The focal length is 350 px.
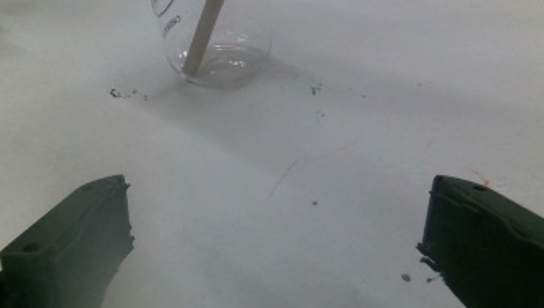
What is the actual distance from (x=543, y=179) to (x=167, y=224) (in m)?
0.18

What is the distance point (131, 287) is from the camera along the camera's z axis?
13.5cm

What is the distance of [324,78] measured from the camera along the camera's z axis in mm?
246

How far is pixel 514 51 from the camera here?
0.27 m

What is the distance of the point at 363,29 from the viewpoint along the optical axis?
0.30 m

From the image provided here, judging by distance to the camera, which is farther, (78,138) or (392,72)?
(392,72)

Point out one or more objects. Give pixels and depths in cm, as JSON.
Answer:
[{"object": "thin wooden stick", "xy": [206, 25], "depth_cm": 21.7}, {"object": "white table", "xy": [402, 78], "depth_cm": 24.3}]

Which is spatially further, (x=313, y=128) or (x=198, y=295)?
(x=313, y=128)

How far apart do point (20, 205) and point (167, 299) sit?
97 millimetres

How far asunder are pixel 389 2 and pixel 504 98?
16.1 centimetres

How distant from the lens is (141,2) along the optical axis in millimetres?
361

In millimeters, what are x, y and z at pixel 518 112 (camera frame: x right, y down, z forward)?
(142, -24, 216)

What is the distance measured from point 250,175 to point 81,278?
0.12 metres

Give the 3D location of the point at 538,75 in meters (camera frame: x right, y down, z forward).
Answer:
(0.172, -0.051, 0.244)

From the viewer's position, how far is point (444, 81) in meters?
0.24

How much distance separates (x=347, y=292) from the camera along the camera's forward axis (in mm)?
135

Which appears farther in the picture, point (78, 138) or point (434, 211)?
point (78, 138)

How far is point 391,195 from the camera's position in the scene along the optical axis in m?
0.17
